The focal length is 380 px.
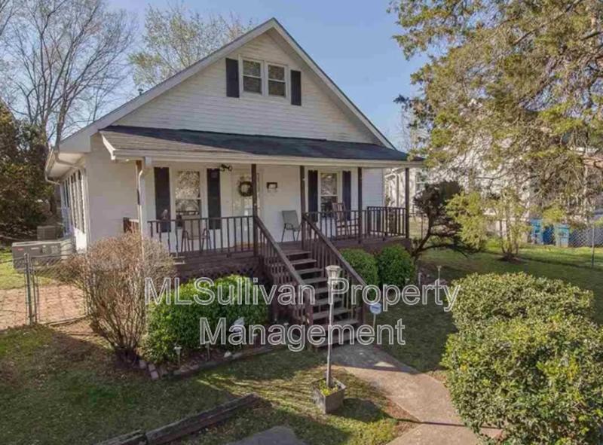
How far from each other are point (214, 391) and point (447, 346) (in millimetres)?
3118

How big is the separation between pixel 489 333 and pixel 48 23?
33768 millimetres

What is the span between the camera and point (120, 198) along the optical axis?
362 inches

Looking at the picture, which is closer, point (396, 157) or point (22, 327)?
point (22, 327)

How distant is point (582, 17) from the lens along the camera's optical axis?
20.6 feet

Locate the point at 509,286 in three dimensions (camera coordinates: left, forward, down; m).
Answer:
(-3.01, 5.55, 0.93)

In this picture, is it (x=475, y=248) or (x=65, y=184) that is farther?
(x=65, y=184)

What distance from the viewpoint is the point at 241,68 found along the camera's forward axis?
35.6ft

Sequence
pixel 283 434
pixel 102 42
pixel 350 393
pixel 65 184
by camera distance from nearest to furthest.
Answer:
pixel 283 434 → pixel 350 393 → pixel 65 184 → pixel 102 42

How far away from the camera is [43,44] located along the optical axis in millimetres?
27484

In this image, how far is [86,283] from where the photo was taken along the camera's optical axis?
234 inches

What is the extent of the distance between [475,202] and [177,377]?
253 inches

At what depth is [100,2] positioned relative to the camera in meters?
28.1

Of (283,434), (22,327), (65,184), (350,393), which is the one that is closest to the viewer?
(283,434)

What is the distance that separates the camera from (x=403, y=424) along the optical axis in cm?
453

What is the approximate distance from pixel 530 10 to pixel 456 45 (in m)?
2.17

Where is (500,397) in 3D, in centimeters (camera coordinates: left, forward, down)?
(-175, 338, 155)

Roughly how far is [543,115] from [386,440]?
18.6 feet

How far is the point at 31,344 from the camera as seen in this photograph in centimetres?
666

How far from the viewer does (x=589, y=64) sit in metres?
6.84

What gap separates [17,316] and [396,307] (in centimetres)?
833

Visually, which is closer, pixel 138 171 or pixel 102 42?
pixel 138 171

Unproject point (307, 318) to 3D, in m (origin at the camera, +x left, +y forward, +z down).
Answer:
(-0.12, 7.10, 1.79)
